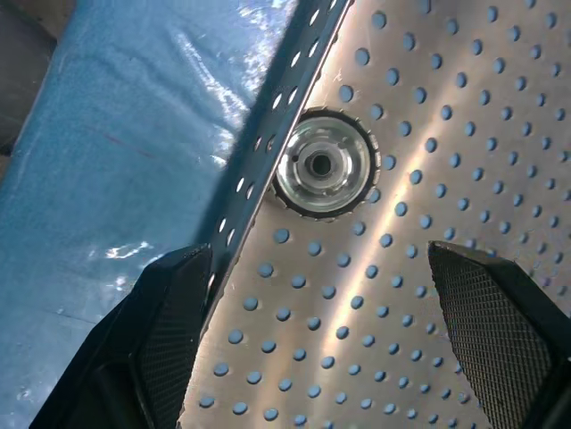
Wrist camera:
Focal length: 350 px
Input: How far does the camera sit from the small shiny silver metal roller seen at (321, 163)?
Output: 7.5 in
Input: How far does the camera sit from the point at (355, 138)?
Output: 7.7 in
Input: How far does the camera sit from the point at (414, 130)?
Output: 8.2 in
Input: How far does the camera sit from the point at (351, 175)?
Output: 7.8 in
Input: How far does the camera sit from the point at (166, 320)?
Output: 2.8 in
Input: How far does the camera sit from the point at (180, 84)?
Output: 6.7 in
